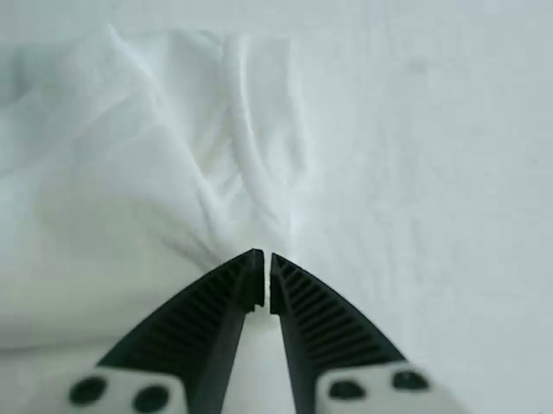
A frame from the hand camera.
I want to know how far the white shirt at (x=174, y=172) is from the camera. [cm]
15.9 cm.
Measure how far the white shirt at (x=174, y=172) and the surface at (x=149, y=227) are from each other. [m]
0.024 m.
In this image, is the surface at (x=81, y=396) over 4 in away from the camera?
No.
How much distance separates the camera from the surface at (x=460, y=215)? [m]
0.162 m.
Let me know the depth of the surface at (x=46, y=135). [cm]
16.0 cm.
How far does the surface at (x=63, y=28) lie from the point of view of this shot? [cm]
16.3 cm.
